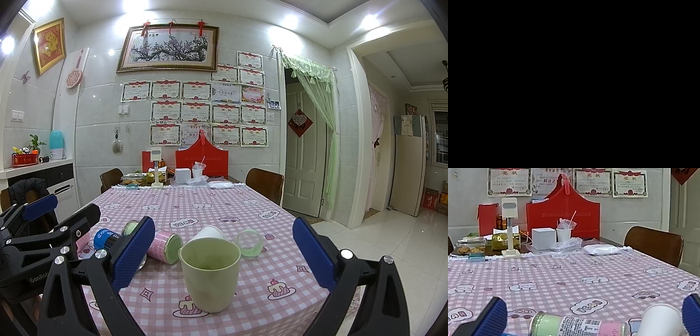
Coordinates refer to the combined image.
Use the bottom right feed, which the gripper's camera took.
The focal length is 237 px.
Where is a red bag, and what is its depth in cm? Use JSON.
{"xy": [563, 211], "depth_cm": 127.0}
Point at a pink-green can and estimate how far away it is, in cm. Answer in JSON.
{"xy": [580, 333], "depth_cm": 29.4}
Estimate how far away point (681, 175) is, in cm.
241.1
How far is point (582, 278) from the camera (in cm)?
68.6
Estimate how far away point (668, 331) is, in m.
0.307
